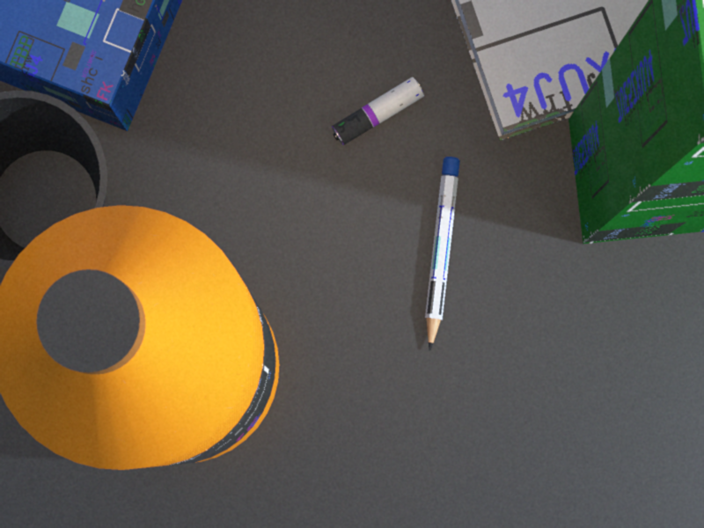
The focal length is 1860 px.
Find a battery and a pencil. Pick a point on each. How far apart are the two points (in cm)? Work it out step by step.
Battery: at (377, 111), depth ≈ 85.0 cm
Pencil: at (442, 245), depth ≈ 84.7 cm
Offset across the image ≈ 6.8 cm
Depth offset = 85.0 - 84.7 = 0.3 cm
Total distance = sqrt(offset across the image^2 + depth offset^2) = sqrt(6.8^2 + 0.3^2) = 6.8 cm
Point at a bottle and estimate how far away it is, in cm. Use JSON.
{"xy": [133, 342], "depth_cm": 53.9}
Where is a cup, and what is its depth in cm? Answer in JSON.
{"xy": [44, 168], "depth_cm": 85.3}
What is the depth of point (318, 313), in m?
0.851
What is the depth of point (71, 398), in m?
0.577
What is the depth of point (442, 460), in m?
0.845
